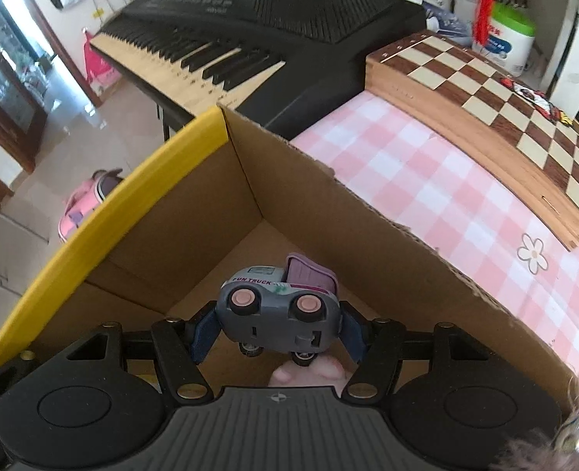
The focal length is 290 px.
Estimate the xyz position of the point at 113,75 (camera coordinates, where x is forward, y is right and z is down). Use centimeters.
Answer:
(160.6, -128.4, -118.9)

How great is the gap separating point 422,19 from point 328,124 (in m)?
0.240

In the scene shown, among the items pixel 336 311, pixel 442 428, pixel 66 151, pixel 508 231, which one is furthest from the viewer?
pixel 66 151

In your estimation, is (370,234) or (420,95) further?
(420,95)

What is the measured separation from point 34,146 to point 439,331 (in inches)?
116.85

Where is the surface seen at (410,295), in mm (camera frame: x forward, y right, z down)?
(124, 56, 27)

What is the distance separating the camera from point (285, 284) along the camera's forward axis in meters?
0.122

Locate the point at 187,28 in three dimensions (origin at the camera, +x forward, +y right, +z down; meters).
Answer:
(0.403, -0.180, -0.376)

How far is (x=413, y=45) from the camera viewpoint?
26.1 cm

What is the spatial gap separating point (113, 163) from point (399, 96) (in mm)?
1632

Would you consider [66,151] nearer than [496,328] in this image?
No

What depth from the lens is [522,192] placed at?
0.201 meters

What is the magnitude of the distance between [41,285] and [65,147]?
232.4cm

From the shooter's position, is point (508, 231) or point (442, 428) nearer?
point (442, 428)

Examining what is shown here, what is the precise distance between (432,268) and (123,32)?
2.718ft

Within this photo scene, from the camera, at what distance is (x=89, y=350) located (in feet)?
0.218

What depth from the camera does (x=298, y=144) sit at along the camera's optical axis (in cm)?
26.7

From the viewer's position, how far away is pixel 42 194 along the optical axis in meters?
1.471

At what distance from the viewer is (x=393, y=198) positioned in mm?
229

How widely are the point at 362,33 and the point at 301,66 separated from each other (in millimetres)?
90

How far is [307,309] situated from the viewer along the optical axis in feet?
0.360

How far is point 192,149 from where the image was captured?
132 mm

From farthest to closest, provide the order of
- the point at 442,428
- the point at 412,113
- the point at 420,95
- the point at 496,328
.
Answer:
the point at 412,113
the point at 420,95
the point at 496,328
the point at 442,428
